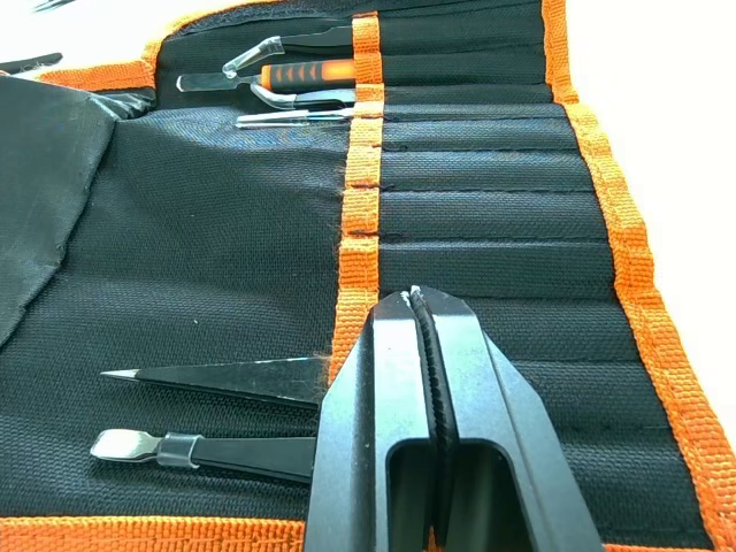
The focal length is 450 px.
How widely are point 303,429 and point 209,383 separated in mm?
25

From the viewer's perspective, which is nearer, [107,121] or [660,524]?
[660,524]

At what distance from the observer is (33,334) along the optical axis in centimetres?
12.0

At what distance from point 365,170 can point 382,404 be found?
0.283 feet

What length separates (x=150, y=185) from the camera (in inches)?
5.86

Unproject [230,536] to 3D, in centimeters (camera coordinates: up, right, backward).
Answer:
(-5.0, -2.6, -8.6)

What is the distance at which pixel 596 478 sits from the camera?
0.089 m

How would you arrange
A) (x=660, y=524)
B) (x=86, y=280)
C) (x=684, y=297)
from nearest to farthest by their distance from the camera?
(x=660, y=524) < (x=684, y=297) < (x=86, y=280)

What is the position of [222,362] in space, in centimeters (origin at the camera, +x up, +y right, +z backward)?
(-2.2, -3.6, -11.3)

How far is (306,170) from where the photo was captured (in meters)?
0.145

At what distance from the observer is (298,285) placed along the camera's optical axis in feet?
0.411

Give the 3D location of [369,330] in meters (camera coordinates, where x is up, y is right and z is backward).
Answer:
(-0.010, 0.000, -0.084)

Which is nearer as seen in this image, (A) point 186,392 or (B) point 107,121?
(A) point 186,392

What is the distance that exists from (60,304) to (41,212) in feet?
0.092

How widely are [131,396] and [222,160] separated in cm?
7.7

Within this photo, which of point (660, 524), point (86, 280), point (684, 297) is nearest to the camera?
point (660, 524)

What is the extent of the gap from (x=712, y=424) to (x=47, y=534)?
0.132 meters

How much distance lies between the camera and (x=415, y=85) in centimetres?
16.1

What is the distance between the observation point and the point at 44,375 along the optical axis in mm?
113

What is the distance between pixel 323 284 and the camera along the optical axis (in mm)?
124

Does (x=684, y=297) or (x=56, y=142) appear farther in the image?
(x=56, y=142)

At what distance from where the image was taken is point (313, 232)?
131 millimetres

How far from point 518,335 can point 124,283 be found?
0.112 m
